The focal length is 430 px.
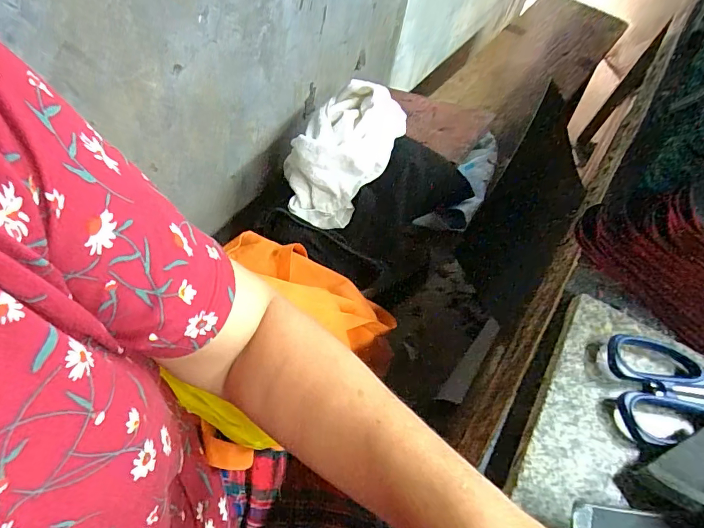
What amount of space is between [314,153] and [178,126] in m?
0.200

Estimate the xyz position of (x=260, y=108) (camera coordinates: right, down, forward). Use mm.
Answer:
(-153, -257, 694)

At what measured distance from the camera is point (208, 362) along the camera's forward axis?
10.35 inches

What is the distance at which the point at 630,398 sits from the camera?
33.2 centimetres

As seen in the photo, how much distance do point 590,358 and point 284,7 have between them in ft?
1.878

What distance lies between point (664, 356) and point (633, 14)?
2.010 metres

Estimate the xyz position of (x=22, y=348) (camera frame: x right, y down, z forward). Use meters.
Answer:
(-0.127, 0.032, 0.153)

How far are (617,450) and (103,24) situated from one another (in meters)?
0.568

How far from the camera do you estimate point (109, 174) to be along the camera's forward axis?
18.4 centimetres

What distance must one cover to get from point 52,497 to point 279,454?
29.9 cm

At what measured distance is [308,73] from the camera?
2.449 ft

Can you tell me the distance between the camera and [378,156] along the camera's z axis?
658 millimetres

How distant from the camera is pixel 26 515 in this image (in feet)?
0.557

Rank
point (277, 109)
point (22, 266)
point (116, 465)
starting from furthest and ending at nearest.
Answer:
point (277, 109) → point (116, 465) → point (22, 266)

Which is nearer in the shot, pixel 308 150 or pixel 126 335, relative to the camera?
pixel 126 335

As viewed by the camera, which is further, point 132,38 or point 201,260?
point 132,38

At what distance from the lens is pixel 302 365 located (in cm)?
25.6

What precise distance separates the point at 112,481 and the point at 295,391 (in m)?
0.104

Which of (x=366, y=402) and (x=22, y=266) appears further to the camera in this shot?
(x=366, y=402)

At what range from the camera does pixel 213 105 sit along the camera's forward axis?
1.928 feet

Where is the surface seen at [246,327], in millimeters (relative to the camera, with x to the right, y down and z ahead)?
(-69, 41, 269)

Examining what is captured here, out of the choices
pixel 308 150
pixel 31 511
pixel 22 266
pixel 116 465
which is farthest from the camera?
pixel 308 150

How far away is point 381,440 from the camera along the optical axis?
0.750 feet
